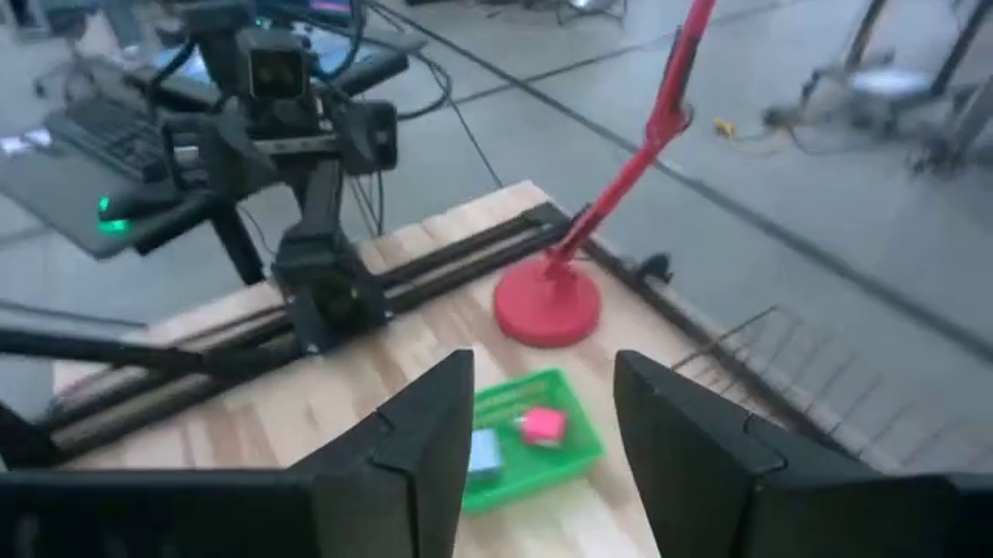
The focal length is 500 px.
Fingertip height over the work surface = 427 mm
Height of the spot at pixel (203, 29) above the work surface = 399 mm
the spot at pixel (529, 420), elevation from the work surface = 34 mm
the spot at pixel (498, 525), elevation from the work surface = 0 mm
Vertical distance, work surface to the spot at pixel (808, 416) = 18 mm
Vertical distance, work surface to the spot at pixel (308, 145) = 317 mm
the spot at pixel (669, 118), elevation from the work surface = 242 mm
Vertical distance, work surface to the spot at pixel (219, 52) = 381 mm
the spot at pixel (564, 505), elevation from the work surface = 0 mm
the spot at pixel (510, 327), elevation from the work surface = 16 mm
